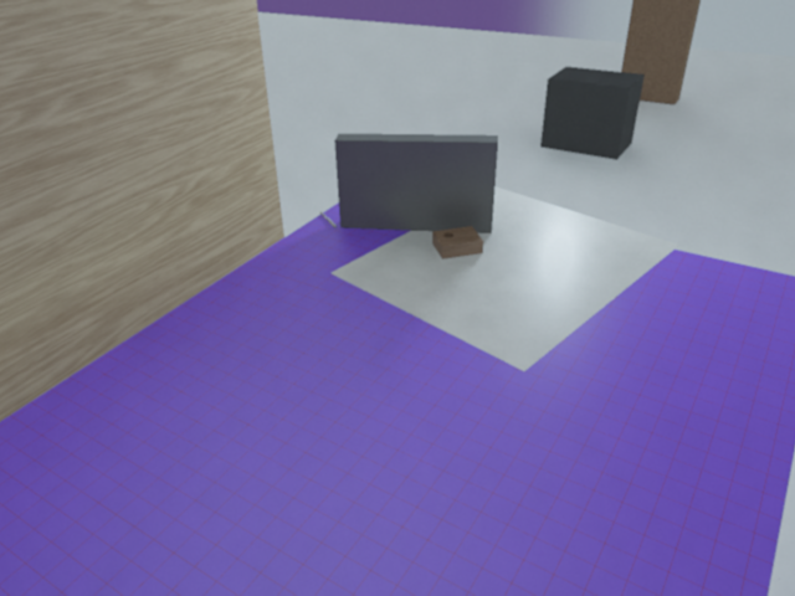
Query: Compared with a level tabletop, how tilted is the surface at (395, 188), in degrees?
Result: 90 degrees
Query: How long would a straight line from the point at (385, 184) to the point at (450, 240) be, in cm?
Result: 13.9 centimetres
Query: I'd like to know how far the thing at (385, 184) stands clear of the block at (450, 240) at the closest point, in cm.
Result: 1.8 centimetres
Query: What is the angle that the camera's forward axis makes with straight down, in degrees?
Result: 57 degrees
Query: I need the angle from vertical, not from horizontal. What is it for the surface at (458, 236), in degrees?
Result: 89 degrees
